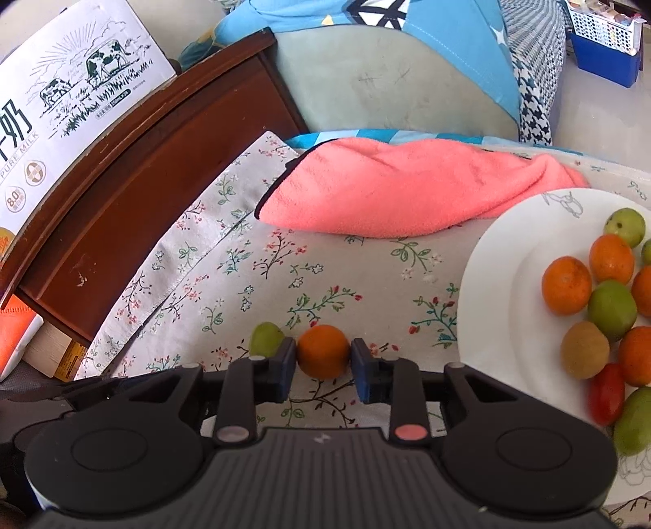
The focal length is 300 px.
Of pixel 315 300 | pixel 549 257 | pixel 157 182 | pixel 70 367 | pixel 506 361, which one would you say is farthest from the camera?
pixel 70 367

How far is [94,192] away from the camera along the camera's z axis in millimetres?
255

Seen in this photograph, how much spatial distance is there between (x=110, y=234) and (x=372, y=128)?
1.167 ft

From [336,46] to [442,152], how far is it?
20.0cm

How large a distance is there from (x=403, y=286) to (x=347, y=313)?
0.135 feet

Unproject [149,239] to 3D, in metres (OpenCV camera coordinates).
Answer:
(-0.205, -0.041, 0.321)

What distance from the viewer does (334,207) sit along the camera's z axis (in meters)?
0.24

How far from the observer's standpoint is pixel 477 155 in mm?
212

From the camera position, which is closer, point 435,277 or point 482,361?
point 482,361

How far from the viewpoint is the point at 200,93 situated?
0.996ft

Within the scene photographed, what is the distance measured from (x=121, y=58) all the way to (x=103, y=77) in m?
0.04

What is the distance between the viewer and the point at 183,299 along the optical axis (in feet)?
0.95

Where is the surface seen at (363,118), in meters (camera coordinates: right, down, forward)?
(0.057, -0.209, 0.367)

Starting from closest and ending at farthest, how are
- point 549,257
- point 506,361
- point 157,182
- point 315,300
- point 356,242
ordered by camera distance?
point 506,361 < point 549,257 < point 315,300 < point 356,242 < point 157,182

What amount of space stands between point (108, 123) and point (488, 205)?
414mm

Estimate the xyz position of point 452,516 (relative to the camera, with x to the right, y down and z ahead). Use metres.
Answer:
(0.021, 0.038, 0.033)

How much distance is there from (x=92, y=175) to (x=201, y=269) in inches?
6.45

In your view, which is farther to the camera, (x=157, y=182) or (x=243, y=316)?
(x=157, y=182)

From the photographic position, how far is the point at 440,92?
265 millimetres

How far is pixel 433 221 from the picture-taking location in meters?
0.21

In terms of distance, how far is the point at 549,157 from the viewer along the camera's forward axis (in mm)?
175

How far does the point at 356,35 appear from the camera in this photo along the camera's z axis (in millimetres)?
260
